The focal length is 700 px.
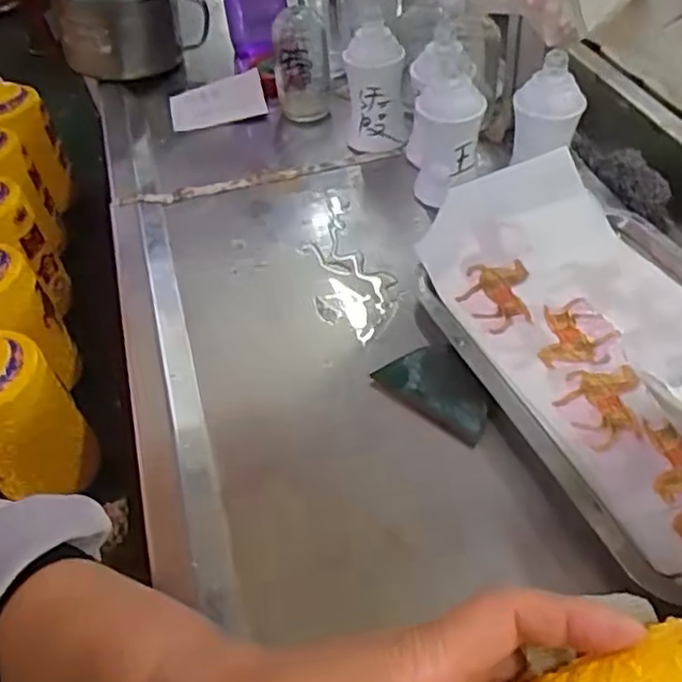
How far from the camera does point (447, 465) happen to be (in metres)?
0.428

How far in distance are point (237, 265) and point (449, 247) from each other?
0.562 ft

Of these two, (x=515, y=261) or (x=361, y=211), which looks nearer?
(x=515, y=261)

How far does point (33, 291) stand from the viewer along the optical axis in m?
0.641

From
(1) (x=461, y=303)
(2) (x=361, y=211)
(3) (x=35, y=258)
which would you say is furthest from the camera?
(3) (x=35, y=258)

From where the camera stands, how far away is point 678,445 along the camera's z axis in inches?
16.63

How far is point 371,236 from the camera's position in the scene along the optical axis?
1.907ft

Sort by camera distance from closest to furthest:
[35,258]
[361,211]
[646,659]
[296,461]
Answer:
[646,659] → [296,461] → [361,211] → [35,258]

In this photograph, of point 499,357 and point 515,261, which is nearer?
point 499,357

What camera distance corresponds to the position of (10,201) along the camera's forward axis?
70.7cm

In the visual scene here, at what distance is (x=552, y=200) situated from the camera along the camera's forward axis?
1.861ft

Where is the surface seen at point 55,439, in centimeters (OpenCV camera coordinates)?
(-23.1, 8.0, 56.9)

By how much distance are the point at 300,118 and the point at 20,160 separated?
32.7cm

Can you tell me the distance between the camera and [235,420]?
486 millimetres

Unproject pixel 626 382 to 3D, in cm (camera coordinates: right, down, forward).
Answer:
(19.0, 2.7, 45.8)

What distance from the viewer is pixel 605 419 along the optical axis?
43.8 cm

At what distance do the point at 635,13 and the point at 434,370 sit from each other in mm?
603

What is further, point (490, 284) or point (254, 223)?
point (254, 223)

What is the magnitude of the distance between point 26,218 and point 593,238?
21.54 inches

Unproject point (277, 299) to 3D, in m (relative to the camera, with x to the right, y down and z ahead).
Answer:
(-0.049, -0.032, 0.545)

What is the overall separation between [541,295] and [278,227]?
0.749ft

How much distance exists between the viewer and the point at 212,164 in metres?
0.742

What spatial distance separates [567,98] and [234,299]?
30.6cm
